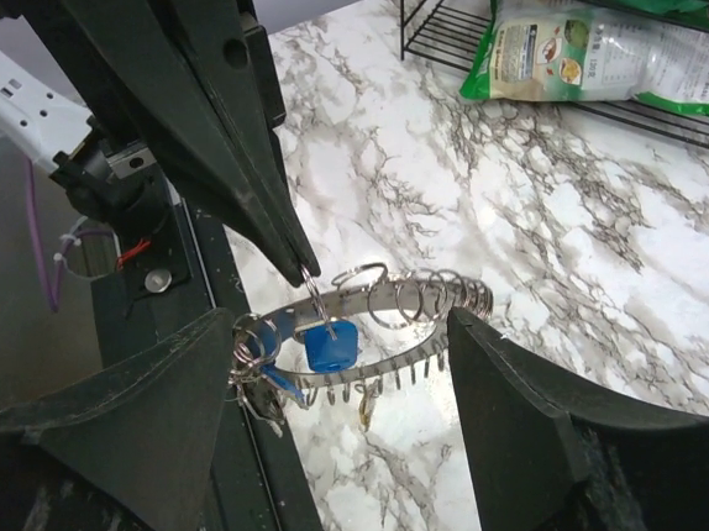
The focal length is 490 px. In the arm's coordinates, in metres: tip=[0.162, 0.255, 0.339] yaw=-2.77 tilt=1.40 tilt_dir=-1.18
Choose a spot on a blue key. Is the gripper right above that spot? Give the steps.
Blue key: at (331, 356)
Spot straight below the gripper: (354, 363)
Gap right in the picture ~ -0.009 m
Gap up in the picture ~ 0.002 m
Picture right, in the arm's axes = (cos(yaw), sin(yaw)) = (cos(-2.77), sin(-2.77)) = (-0.932, -0.363)
Picture up, in the arm's axes = (-sin(yaw), cos(yaw)) = (0.363, -0.932)
Move = gap right * picture right + gap up * picture up = -0.009 * (-0.932, -0.363) + 0.002 * (0.363, -0.932) = (0.009, 0.001) m
Goal = tip + move = (0.162, 0.255) + (0.009, 0.001) = (0.171, 0.256) m
Distance to move = sqrt(0.009**2 + 0.001**2) = 0.009 m
Lined up (within 0.02 m)? 0.009 < 0.02, so yes
